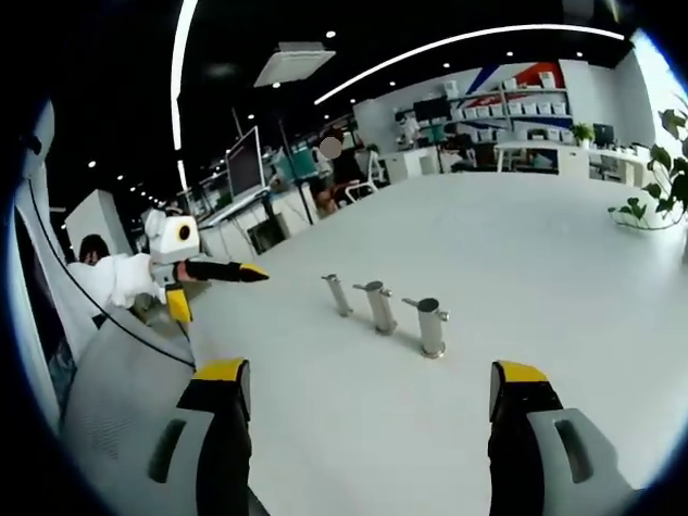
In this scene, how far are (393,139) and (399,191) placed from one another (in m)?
5.116

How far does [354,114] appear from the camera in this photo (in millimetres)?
5140

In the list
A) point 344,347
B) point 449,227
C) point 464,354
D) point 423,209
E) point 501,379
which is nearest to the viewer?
point 501,379

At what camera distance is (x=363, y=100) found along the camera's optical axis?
16.188ft

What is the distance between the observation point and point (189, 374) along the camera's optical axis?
28.4 centimetres

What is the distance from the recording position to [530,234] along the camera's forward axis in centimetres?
32.7

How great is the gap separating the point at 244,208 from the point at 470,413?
0.815 m

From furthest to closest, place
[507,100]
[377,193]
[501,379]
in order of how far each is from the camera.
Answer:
[507,100] → [377,193] → [501,379]

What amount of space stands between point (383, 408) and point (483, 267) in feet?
0.813

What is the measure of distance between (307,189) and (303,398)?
2.226 m

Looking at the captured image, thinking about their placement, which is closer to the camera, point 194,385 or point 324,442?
point 194,385

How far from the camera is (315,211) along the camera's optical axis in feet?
7.913

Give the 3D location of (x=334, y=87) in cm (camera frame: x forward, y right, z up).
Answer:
(401.6, -27.2, 369.7)

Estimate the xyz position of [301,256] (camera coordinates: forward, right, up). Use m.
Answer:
(0.561, -0.104, 0.003)

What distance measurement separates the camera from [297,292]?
0.410m

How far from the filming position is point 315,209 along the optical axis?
2399mm

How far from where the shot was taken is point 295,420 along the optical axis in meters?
0.181

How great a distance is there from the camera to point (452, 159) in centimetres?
381.0

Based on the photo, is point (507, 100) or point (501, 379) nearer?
point (501, 379)

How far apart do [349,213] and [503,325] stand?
2.140 ft

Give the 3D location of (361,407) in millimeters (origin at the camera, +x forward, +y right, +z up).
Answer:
(179, 14, -137)

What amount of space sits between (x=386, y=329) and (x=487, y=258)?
20.8 centimetres

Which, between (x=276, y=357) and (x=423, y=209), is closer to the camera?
(x=276, y=357)
